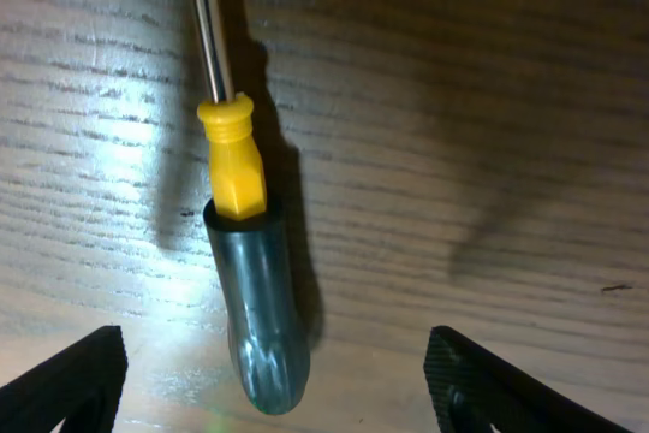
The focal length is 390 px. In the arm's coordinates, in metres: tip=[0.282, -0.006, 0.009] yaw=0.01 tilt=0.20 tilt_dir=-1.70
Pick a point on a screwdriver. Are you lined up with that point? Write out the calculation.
Screwdriver: at (243, 212)
Going straight down, the gripper lands at: (272, 340)
Error right in the picture ≈ -0.007 m
Error up in the picture ≈ 0.037 m
Picture right, in the arm's axes = (cos(yaw), sin(yaw)) = (cos(0.01), sin(0.01)) = (1.000, 0.010)
Picture up, in the arm's axes = (-sin(yaw), cos(yaw)) = (-0.010, 1.000)
Move = error right · picture right + error up · picture up = -0.007 · (1.000, 0.010) + 0.037 · (-0.010, 1.000) = (-0.007, 0.037) m
New position = tip + move = (0.282, -0.006) + (-0.007, 0.037) = (0.275, 0.031) m
Distance to move = √((-0.007)² + 0.037²) = 0.038 m
Lined up (within 0.02 m)? 0.038 ≥ 0.02, so no
